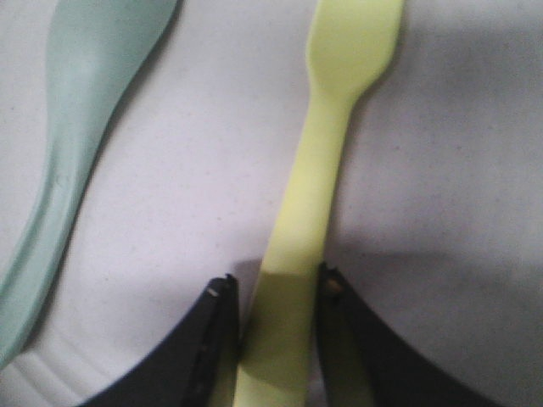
[request] Pixel (413, 84) vs pixel (394, 345): how much deeper into the scene is the first (centimetres)? No need to be exact.
[reply] 5
